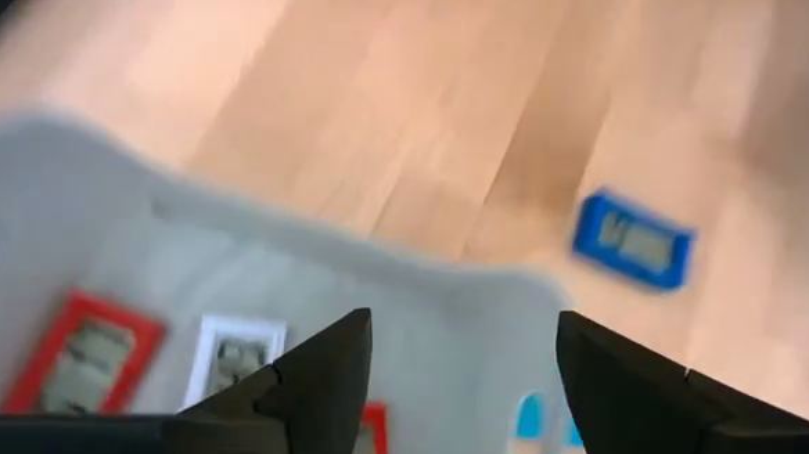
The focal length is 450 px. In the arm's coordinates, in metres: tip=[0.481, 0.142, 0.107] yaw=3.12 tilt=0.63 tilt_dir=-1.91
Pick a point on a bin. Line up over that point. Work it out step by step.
Bin: pixel (251, 274)
Spot straight below the gripper: (393, 346)
Gap right in the image ≈ -0.066 m
Gap up in the image ≈ 0.032 m
Image right, in the arm's axes = (cos(yaw), sin(yaw)) = (cos(3.12), sin(3.12)) = (-1.000, 0.022)
Image up, in the arm's axes = (-sin(yaw), cos(yaw)) = (-0.022, -1.000)
Move = gap right × image right + gap up × image up = -0.066 × (-1.000, 0.022) + 0.032 × (-0.022, -1.000) = (0.065, -0.033) m
Target = tip + move = (0.481, 0.142) + (0.065, -0.033) = (0.546, 0.109) m
Distance to move = √(0.065² + (-0.033)²) = 0.073 m
Lined up before the move (within 0.02 m)? 0.073 ≥ 0.02, so no
